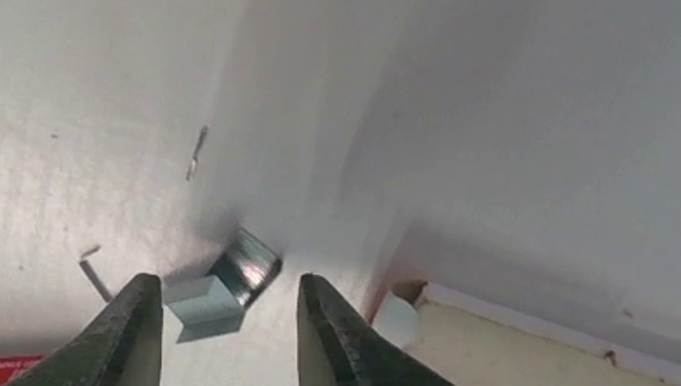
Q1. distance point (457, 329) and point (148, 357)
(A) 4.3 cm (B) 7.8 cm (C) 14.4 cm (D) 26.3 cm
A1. B

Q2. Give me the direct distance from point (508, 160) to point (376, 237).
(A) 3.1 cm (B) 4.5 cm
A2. A

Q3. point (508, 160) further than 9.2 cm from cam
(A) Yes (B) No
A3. A

